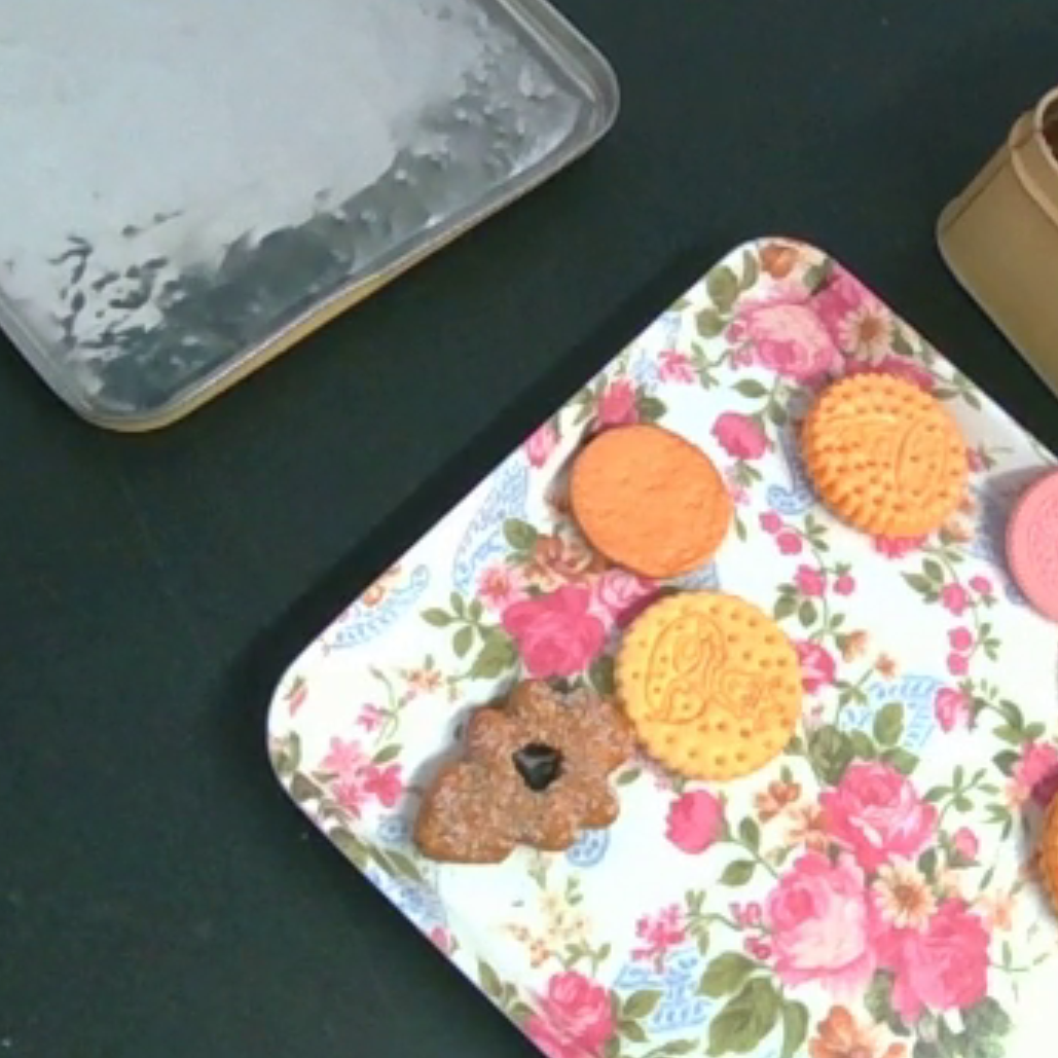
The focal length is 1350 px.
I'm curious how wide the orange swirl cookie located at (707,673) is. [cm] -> 4.7 cm
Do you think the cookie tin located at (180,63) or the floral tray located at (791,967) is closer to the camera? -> the floral tray
